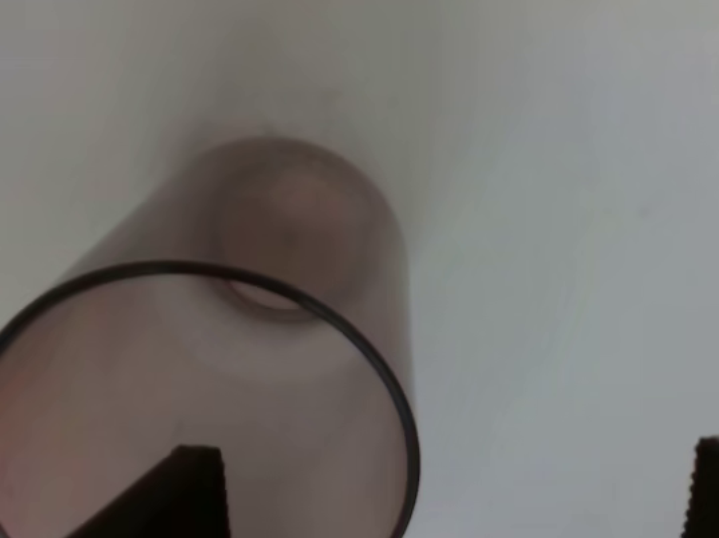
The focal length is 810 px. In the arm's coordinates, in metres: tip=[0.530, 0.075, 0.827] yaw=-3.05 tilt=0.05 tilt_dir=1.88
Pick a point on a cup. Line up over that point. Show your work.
Cup: pixel (309, 252)
Going straight down, the gripper lands at: (439, 218)
Error right in the image ≈ -0.035 m
Error up in the image ≈ -0.009 m
Image right, in the arm's axes = (cos(yaw), sin(yaw)) = (cos(-3.05), sin(-3.05)) = (-0.996, -0.091)
Image up, in the arm's axes = (-sin(yaw), cos(yaw)) = (0.091, -0.996)
Move = error right · image right + error up · image up = -0.035 · (-0.996, -0.091) + (-0.009) · (0.091, -0.996) = (0.034, 0.012) m
New position = tip + move = (0.530, 0.075) + (0.034, 0.012) = (0.564, 0.087) m
Length of the move = √(0.034² + 0.012²) = 0.036 m
Lined up before moving (within 0.02 m)? 0.036 ≥ 0.02, so no
